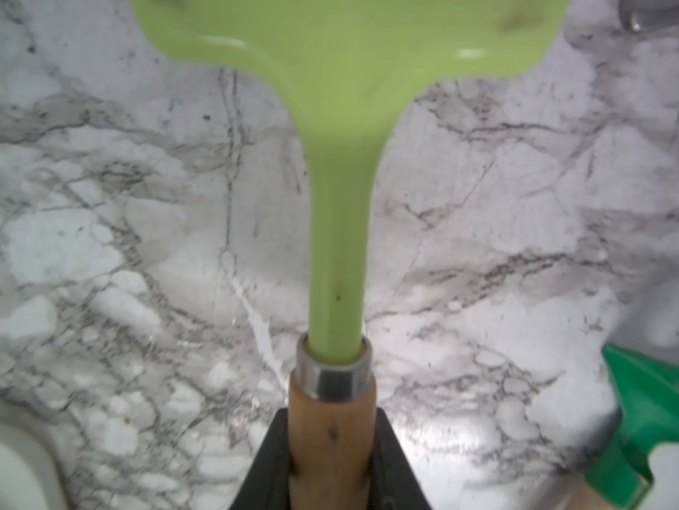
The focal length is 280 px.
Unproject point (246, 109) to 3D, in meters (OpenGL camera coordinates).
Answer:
(-0.038, 0.056, -0.116)

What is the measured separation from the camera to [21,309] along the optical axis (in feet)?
0.423

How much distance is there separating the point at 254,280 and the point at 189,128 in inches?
2.62

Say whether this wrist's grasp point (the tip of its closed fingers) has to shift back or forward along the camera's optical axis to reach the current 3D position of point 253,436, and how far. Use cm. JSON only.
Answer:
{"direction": "back", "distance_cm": 2.0}

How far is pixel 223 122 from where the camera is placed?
0.384 feet

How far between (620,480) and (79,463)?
0.256 m

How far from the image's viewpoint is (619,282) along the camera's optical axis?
5.02 inches

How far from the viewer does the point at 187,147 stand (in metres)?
0.118

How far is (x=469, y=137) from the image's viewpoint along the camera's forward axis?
0.388 ft

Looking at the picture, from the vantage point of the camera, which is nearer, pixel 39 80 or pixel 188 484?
pixel 39 80

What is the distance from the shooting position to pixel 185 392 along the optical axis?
0.136 meters

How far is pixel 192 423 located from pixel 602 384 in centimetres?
19.5

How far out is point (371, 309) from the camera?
0.425 ft

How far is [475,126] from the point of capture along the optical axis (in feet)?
0.386

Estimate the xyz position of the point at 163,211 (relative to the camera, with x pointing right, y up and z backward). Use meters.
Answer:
(-0.079, 0.018, -0.123)

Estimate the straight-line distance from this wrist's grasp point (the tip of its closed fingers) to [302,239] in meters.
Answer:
0.067

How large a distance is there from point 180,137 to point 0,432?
0.555 feet

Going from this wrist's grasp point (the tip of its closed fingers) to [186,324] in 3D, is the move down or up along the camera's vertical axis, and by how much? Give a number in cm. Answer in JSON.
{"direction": "up", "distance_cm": 2.1}

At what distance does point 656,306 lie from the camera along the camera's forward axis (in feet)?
0.424

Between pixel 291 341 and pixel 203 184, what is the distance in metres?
0.077

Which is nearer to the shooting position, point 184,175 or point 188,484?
point 184,175

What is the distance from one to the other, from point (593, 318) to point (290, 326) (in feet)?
0.437

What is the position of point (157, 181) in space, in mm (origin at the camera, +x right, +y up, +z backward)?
(-80, 30, -121)

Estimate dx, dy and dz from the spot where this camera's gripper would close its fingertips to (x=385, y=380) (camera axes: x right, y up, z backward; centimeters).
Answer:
(2.7, -0.3, -4.0)
